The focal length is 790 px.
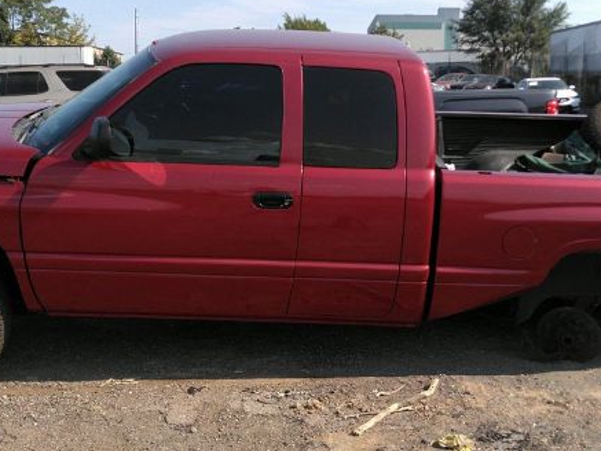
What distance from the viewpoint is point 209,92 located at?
3.96 m

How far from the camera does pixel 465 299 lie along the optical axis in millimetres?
4145

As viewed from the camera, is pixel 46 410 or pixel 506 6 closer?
pixel 46 410

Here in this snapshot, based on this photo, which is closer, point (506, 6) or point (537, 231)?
point (537, 231)

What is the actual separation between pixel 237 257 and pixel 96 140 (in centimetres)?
89

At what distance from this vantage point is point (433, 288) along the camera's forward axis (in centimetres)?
409

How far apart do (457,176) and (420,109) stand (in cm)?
39

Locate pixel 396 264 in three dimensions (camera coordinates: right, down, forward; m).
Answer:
(0.48, 0.20, 4.00)

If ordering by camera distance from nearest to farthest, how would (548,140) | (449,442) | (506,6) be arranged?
(449,442) → (548,140) → (506,6)

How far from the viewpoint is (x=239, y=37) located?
14.2 feet

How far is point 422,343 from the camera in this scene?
4.81 m

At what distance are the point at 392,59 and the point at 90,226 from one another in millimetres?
1755

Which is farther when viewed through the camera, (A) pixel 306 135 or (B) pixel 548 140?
(B) pixel 548 140

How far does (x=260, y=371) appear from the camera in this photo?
4338mm

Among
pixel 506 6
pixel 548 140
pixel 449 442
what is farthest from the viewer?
pixel 506 6

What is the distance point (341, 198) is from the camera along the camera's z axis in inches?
153

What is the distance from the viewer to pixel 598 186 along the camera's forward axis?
4.07 m

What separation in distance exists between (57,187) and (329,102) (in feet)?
4.67

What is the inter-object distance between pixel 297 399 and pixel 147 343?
1137 mm

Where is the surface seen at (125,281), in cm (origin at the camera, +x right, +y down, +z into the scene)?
(-89, 28, 398)

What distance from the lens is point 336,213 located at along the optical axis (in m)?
3.89

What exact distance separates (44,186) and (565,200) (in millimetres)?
2623

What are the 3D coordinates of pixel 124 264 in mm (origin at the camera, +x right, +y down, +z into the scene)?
(-886, 196, 3945)
